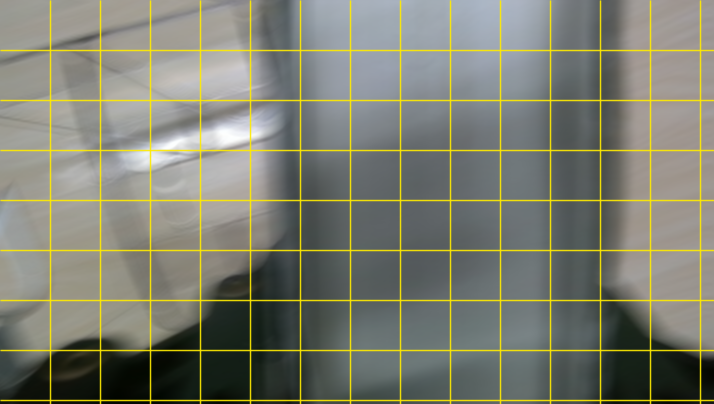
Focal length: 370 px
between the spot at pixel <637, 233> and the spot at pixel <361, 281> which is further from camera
spot at pixel <637, 233>
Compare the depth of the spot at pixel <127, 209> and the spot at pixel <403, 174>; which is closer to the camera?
spot at pixel <403, 174>
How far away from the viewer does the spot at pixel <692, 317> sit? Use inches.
12.8
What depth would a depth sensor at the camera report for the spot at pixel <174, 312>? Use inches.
11.6
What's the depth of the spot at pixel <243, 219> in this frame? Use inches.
11.5
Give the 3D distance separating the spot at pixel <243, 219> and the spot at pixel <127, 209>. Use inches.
3.5
